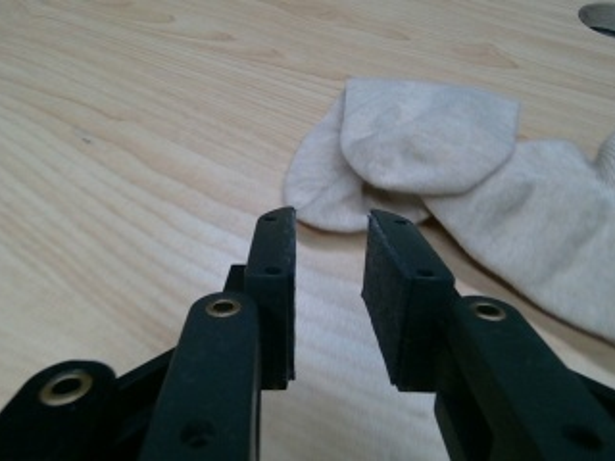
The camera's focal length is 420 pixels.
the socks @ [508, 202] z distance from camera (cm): 16
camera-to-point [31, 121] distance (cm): 21
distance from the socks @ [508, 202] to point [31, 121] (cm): 23
